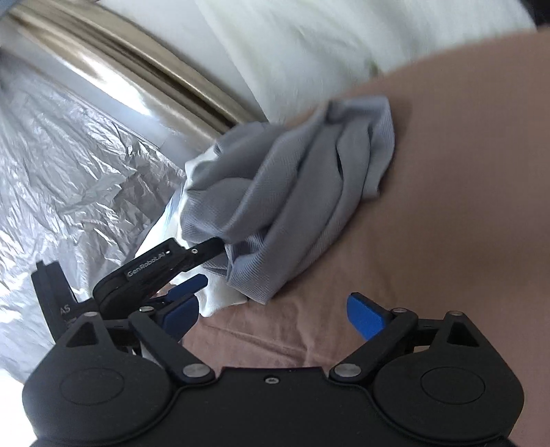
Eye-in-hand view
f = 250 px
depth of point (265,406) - 48mm
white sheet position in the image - (303,41)
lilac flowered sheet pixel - Can't see any lilac flowered sheet
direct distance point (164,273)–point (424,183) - 265mm
